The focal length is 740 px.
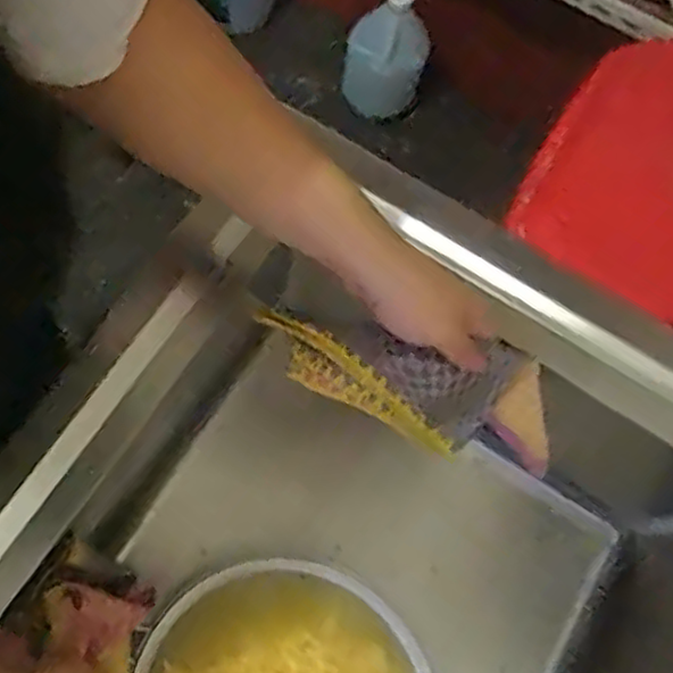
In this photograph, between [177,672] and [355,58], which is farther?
[355,58]

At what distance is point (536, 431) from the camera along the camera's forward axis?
522mm

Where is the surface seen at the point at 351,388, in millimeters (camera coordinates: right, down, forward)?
(8, 34, 496)

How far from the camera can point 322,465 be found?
2.682 feet

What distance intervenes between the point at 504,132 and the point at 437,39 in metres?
0.21

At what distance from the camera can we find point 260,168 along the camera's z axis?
1.379ft

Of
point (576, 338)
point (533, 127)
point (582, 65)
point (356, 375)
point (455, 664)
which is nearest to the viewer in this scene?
point (356, 375)

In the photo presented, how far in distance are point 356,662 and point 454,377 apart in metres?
0.27

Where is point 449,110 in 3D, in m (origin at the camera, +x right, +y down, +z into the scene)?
(0.214, -0.443, 1.467)

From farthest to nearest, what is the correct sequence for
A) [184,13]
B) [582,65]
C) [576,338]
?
[582,65], [576,338], [184,13]

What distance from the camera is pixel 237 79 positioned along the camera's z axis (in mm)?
404

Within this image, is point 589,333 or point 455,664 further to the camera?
point 455,664

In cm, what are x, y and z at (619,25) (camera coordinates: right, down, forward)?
(39.9, -44.9, 111.1)

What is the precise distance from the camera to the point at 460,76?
138.9 cm

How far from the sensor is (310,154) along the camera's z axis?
420 mm

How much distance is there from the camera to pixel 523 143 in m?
1.41

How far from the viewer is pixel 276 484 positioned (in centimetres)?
81.8

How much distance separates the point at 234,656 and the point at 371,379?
278 mm

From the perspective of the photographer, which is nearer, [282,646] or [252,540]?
[282,646]

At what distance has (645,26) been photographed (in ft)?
3.59

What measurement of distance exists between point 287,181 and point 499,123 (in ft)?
3.56

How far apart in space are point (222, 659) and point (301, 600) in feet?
0.26

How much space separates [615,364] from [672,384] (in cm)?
4.0
